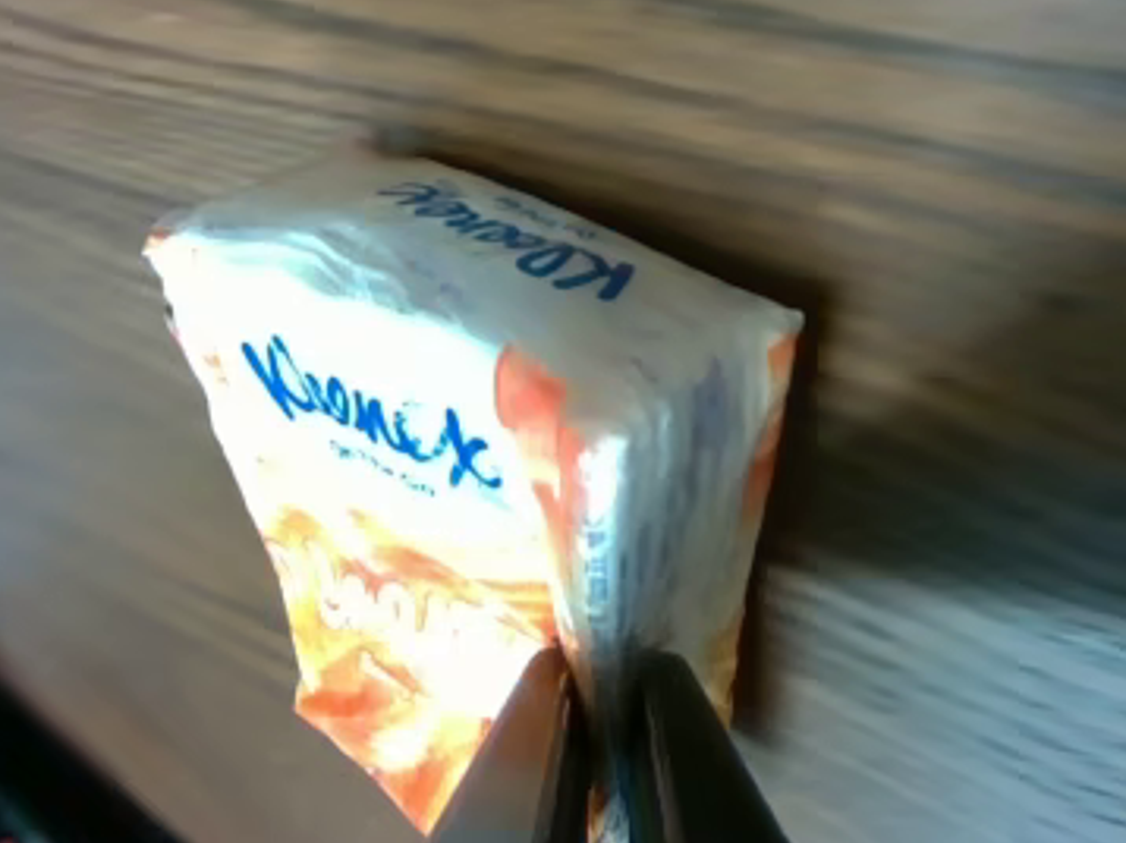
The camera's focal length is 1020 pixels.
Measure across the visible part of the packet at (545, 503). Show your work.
Actual span ≈ 5.3 cm
Opposite edges: (432, 164), (617, 719)
Span in the image = sqrt((617 - 432)^2 + (719 - 164)^2) = 585 px
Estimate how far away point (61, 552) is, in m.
0.264
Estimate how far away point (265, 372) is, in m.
0.098
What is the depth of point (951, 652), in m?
0.093
